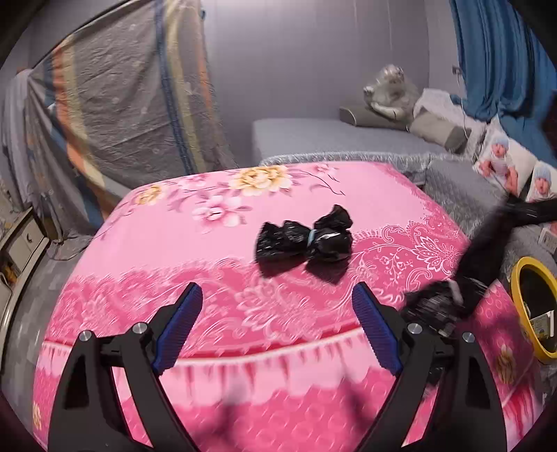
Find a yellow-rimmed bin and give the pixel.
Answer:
[518,302]

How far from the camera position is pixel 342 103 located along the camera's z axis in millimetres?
1639

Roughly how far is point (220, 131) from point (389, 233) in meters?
1.255

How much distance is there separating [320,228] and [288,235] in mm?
42

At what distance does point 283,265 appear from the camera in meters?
0.259

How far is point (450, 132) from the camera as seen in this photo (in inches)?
43.03

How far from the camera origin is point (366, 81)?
5.003 feet

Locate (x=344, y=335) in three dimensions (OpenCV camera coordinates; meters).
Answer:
(0.064, 0.107, 0.184)

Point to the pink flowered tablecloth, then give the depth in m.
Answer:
[216,264], 0.264 m

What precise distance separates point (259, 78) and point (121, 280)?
1.722 m

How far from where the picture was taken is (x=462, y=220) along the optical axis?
759 mm

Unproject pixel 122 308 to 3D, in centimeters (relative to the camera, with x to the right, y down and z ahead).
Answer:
(-19.9, 10.4, 20.3)

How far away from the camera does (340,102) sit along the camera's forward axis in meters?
1.634

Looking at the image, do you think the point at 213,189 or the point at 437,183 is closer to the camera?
the point at 213,189

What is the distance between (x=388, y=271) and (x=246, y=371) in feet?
0.652

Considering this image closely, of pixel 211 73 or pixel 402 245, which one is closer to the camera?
pixel 402 245

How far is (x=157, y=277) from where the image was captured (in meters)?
0.246

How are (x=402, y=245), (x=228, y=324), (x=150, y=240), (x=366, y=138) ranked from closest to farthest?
1. (x=228, y=324)
2. (x=402, y=245)
3. (x=150, y=240)
4. (x=366, y=138)

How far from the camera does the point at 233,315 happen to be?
209 millimetres
